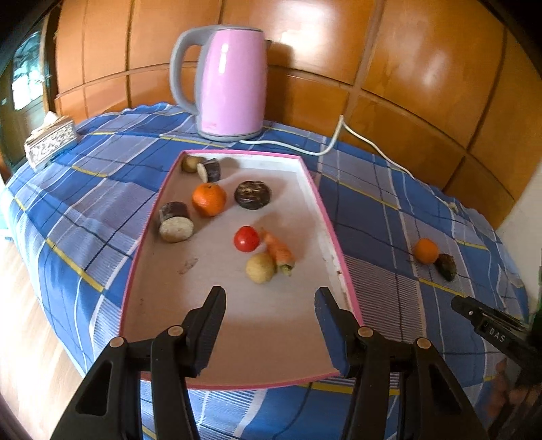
Q1. If the robot picked up the pink kettle and set it down at the small yellow fruit at [260, 268], would the object move farther from the camera or closer to the camera?
A: closer
B: farther
A1. A

Q2. Quick one: in the image, is the pink-rimmed tray at [331, 235] right of the dark brown fruit at [446, 266] or left of it?
A: right
B: left
A2. B

Q3. Hey, can you tell me if the dark round fruit at [252, 195] is narrower than 3cm?
A: Yes
B: No
A3. B

Q4. If the dark round fruit at [252, 195] marks the destination, how far should the dark brown fruit at [446, 266] travel left/right, up/down and forward/back as the camera sees it?
A: right by 29cm / down by 10cm / forward by 0cm
B: right by 29cm / up by 10cm / forward by 0cm
C: left by 29cm / up by 10cm / forward by 0cm
D: left by 29cm / down by 10cm / forward by 0cm
A4. C

Q5. The pink kettle stays where it is. Does the pink-rimmed tray at [331, 235] need to move up or down in the image to get there?
A: up
B: down
A5. A

